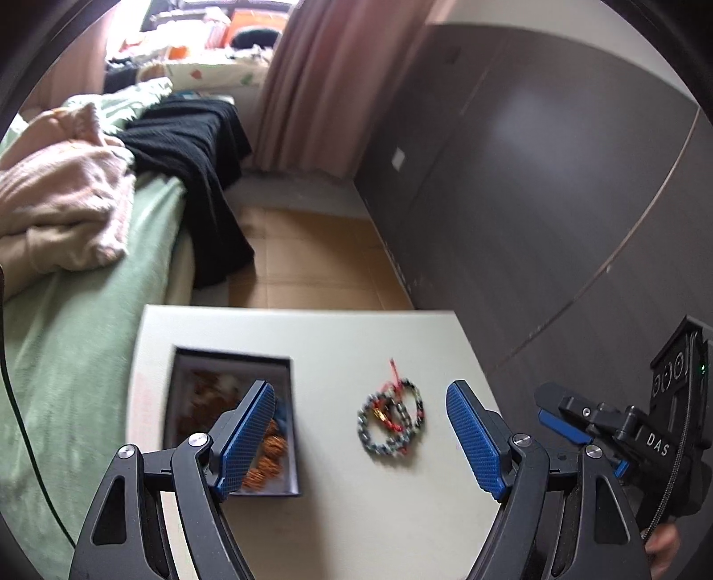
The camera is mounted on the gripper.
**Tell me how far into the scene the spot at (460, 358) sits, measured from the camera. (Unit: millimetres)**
363 millimetres

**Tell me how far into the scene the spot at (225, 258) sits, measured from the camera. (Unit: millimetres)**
752 millimetres

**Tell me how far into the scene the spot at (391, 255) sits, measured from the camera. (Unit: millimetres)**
1219 millimetres

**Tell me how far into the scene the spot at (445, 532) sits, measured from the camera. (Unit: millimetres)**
203 millimetres

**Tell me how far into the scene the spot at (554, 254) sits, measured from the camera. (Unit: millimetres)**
536 millimetres

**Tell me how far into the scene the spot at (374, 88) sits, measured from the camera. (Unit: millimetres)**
1055 millimetres

